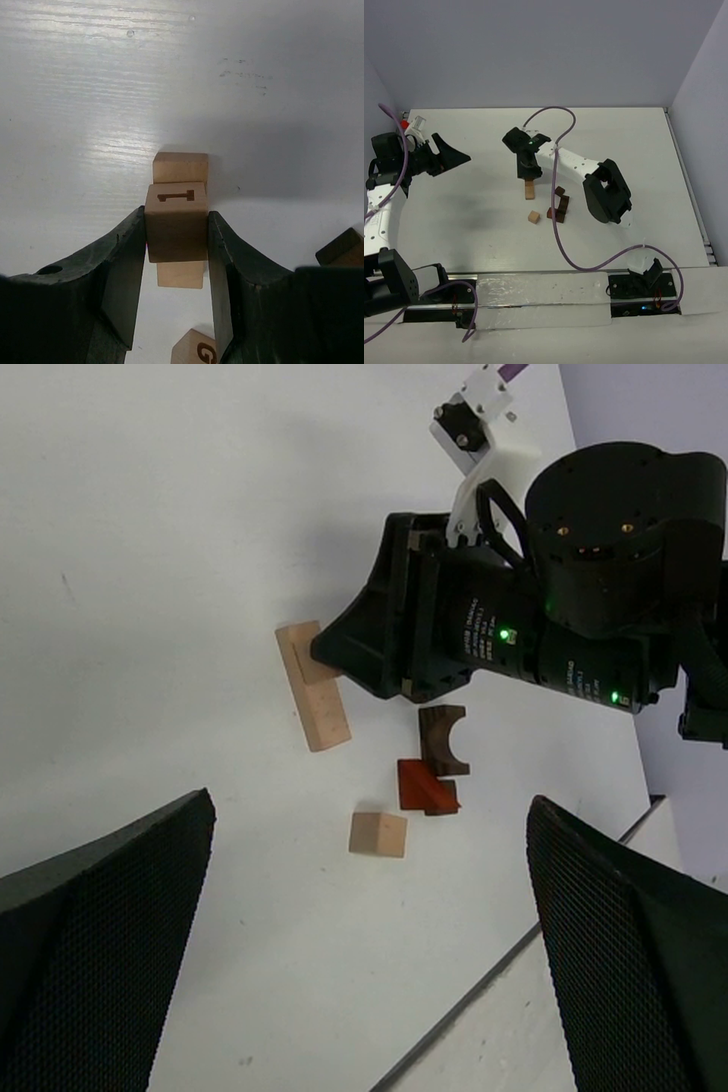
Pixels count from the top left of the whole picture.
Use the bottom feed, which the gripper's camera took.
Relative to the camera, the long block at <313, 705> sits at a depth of 0.412 metres.
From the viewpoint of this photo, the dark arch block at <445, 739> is 0.517 metres away.
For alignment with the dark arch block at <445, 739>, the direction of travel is right.
